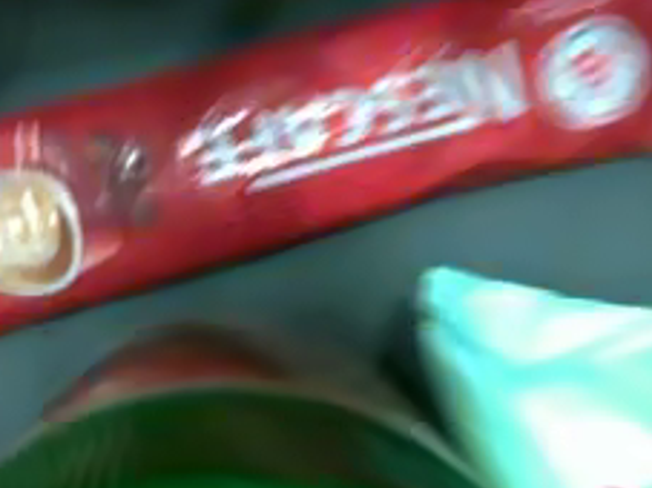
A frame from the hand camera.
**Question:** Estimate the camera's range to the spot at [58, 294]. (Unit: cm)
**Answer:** 14.0 cm

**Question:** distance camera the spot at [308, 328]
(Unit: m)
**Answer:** 0.149 m

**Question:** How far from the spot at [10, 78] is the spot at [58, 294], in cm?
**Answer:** 3.3 cm

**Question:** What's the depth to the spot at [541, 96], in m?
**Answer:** 0.142 m

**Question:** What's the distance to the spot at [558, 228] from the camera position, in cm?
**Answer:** 15.1 cm

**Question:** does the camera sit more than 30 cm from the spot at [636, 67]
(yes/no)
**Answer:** no

